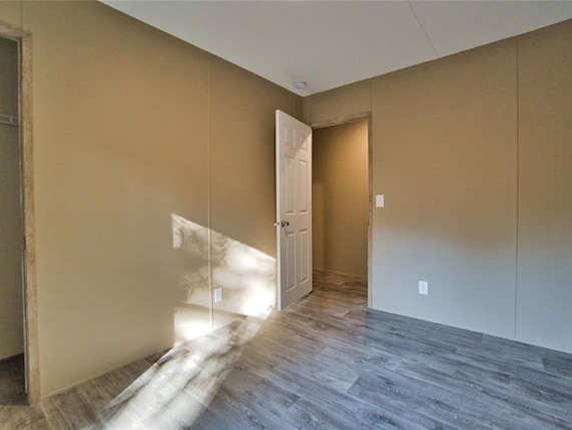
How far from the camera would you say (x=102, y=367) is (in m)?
1.89

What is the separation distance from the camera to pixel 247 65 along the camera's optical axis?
2.68 metres

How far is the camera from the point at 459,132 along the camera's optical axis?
2481mm

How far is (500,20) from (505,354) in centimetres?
239

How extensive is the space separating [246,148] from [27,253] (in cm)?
183

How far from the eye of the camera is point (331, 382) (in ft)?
5.90

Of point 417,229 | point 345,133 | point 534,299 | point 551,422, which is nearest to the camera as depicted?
point 551,422

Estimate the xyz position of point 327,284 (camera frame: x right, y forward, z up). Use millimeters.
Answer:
(574, 3955, -965)

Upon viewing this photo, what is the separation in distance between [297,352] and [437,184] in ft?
6.28

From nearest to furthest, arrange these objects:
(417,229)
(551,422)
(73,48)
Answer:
(551,422), (73,48), (417,229)

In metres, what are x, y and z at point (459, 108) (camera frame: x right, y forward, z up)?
(1.52, 2.48, 0.93)

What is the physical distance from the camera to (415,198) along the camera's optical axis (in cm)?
273

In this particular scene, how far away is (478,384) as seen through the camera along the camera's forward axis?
1.76 metres

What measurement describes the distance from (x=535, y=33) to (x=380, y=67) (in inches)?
44.4

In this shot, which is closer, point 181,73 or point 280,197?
point 181,73

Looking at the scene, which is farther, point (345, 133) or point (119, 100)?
point (345, 133)

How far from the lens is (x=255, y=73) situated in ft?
9.32

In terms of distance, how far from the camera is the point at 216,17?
198cm

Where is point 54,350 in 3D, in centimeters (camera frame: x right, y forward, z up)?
(-136, 170, -80)

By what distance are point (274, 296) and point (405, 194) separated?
1.74 meters

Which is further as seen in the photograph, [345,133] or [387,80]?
[345,133]

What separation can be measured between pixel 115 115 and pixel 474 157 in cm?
280

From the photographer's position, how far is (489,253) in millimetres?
2367
